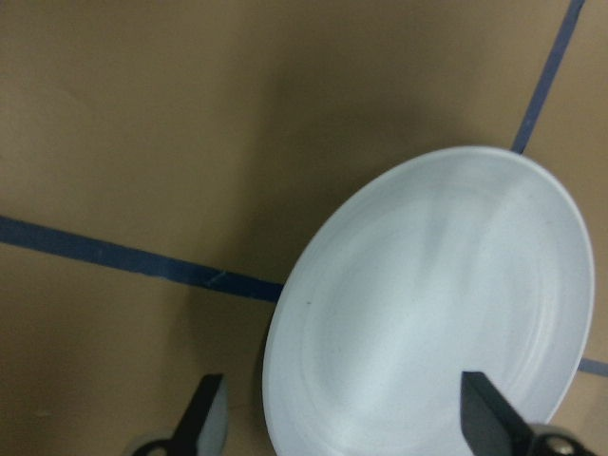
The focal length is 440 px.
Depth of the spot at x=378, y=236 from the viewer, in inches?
9.7
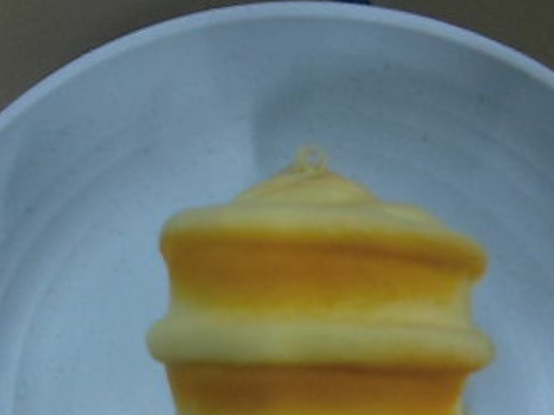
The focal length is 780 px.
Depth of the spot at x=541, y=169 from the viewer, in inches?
7.0
